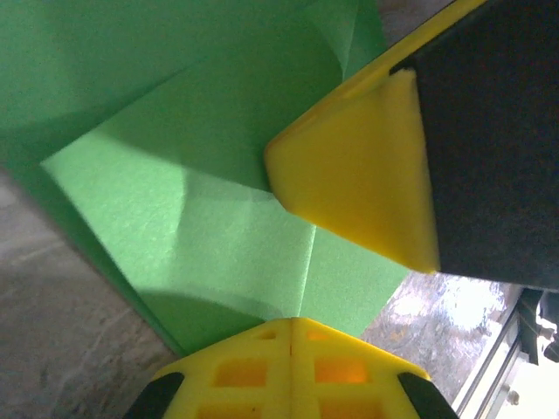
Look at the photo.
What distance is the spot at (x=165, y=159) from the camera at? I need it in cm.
6.7

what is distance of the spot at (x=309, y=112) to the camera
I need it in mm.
76

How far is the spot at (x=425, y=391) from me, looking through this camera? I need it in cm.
5.7

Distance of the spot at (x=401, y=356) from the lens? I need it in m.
0.138

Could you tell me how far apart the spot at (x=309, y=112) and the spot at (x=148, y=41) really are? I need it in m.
0.035

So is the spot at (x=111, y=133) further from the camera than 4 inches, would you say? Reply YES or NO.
NO.

